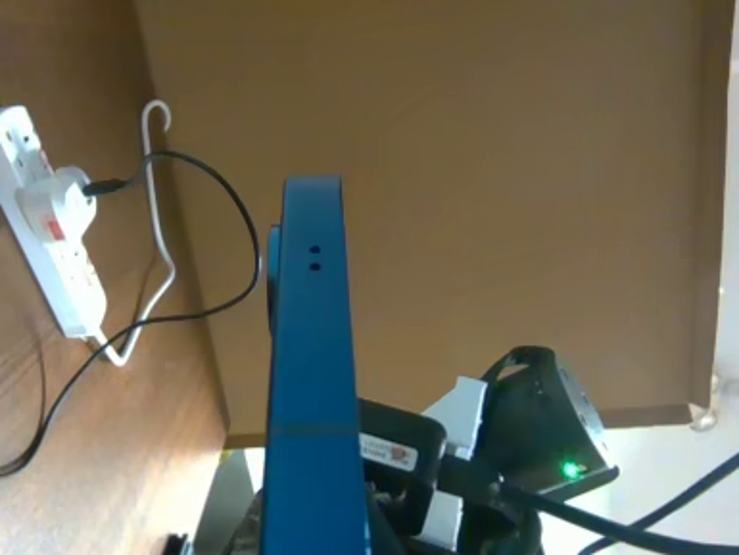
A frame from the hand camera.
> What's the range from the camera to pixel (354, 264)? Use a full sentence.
The camera is separated from pixel (354, 264) by 38 inches.
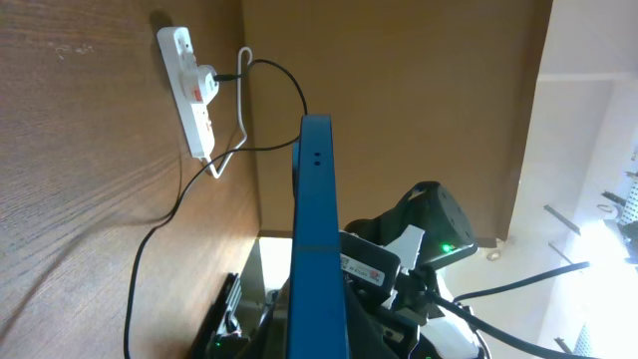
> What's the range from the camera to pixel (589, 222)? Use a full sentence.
The camera is separated from pixel (589, 222) by 88 inches.
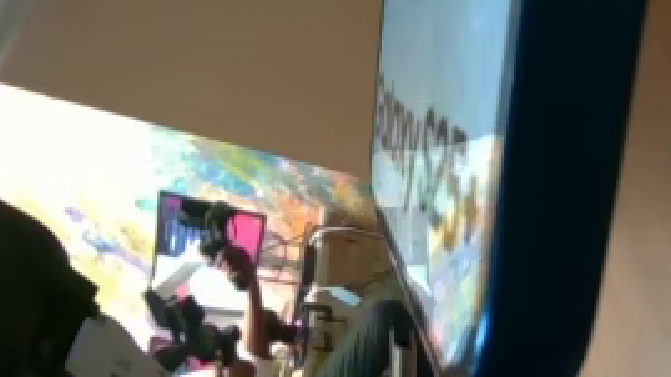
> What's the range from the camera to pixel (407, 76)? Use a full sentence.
The camera is separated from pixel (407, 76) by 3 inches.
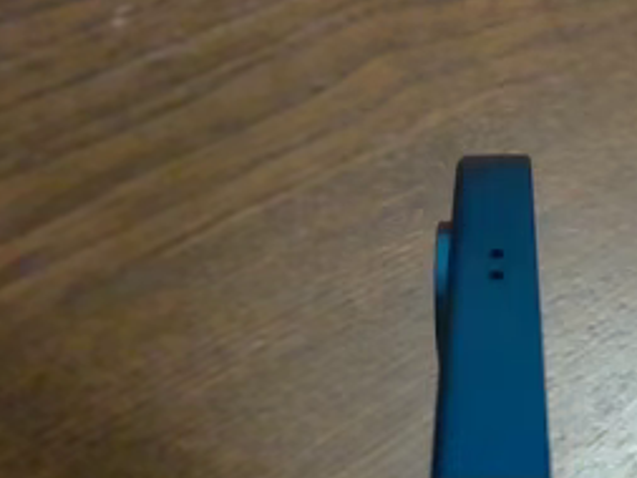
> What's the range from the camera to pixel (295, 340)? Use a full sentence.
The camera is separated from pixel (295, 340) by 6 inches.
